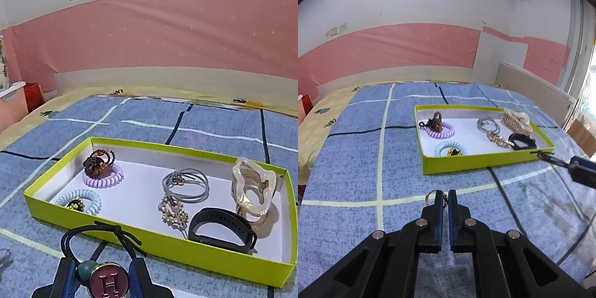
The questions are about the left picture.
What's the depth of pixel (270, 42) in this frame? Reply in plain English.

In this image, the depth of pixel (270, 42) is roughly 1197 millimeters.

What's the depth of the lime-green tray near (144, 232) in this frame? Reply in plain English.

In this image, the depth of the lime-green tray near (144, 232) is roughly 208 millimeters.

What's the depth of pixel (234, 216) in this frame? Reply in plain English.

In this image, the depth of pixel (234, 216) is roughly 239 millimeters.

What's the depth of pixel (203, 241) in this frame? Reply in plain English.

In this image, the depth of pixel (203, 241) is roughly 211 millimeters.

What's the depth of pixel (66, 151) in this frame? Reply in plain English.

In this image, the depth of pixel (66, 151) is roughly 411 millimeters.

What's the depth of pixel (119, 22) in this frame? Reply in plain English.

In this image, the depth of pixel (119, 22) is roughly 1447 millimeters.

